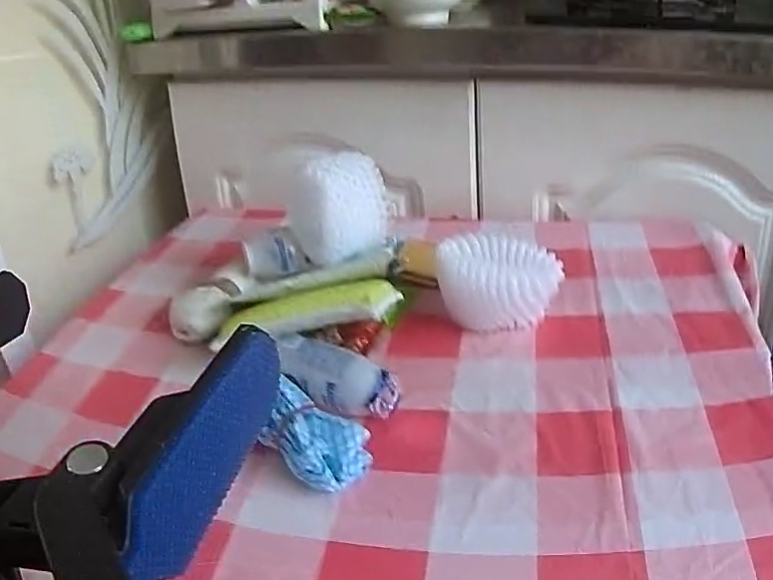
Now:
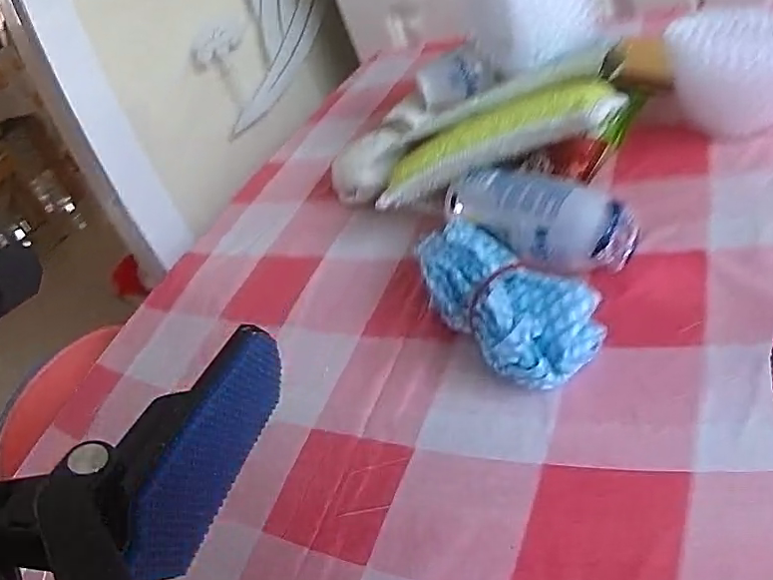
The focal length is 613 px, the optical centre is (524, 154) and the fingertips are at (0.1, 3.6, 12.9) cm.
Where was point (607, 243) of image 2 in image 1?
[377, 398]
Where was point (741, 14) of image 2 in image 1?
[501, 236]
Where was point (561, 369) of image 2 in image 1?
[340, 479]
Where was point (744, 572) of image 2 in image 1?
out of view
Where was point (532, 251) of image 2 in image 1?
[323, 398]
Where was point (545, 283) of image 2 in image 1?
[332, 420]
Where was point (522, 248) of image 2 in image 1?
[316, 394]
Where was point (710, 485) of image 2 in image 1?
[441, 561]
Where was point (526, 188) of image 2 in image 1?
[321, 352]
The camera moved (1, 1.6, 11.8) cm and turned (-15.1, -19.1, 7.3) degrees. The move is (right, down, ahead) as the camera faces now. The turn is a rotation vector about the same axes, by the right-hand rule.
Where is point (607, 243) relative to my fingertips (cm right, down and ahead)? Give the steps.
In image 1: (377, 398)
Lens distortion: too large to triangulate
Estimated depth ≈ 26.2 cm
Right of the camera = (x − centre x) × depth ÷ focal length = (607 − 524) × 26.2 ÷ 613 = 3.5 cm
Down from the camera = (y − centre y) × depth ÷ focal length = (243 − 154) × 26.2 ÷ 613 = 3.8 cm
Offset = (right, down, depth) − fingertips = (3.5, 3.8, 26.2) − (0.1, 3.6, 12.9) = (3.4, 0.2, 13.3) cm
Between the fingers? no
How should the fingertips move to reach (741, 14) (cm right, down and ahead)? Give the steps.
In image 1: (501, 236)
Lens distortion: too large to triangulate
Estimated depth ≈ 32.7 cm
Right of the camera ≈ 12.4 cm
Down from the camera ≈ -8.0 cm
Offset = (right, down, depth) − fingertips = (12.4, -8.0, 32.7) − (0.1, 3.6, 12.9) = (12.3, -11.6, 19.8) cm
Between the fingers? no
